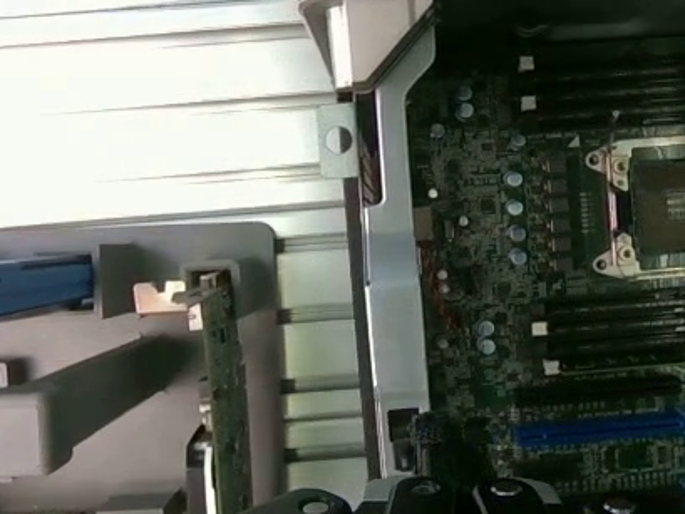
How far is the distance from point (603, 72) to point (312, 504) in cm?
30.1

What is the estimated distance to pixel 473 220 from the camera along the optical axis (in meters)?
0.345

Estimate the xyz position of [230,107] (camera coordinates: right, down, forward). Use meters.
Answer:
(-0.062, -0.083, 0.376)

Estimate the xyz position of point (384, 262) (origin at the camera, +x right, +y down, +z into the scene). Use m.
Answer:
(0.014, 0.002, 0.208)

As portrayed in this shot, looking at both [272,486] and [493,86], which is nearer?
[493,86]

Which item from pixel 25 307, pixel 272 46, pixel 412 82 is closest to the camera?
pixel 412 82

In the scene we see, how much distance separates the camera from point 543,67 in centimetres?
33.0

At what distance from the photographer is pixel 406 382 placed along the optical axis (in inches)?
8.00

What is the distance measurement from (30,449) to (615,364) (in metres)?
0.265

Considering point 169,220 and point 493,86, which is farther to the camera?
point 169,220

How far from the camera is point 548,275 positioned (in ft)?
1.126

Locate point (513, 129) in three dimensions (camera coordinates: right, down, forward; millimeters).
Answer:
(90, -67, 340)

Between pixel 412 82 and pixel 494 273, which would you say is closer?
pixel 412 82

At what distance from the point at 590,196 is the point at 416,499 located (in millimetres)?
271

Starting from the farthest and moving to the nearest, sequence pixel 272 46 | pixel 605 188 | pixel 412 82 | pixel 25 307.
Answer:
1. pixel 272 46
2. pixel 605 188
3. pixel 25 307
4. pixel 412 82

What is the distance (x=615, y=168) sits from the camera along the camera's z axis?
0.333m

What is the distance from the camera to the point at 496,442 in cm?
34.9

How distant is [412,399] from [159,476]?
9.10 inches

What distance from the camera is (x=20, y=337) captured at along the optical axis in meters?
0.386

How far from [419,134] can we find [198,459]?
19.2 cm

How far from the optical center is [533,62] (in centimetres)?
32.4

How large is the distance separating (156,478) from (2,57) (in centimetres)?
25.1

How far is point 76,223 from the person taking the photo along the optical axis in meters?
0.389
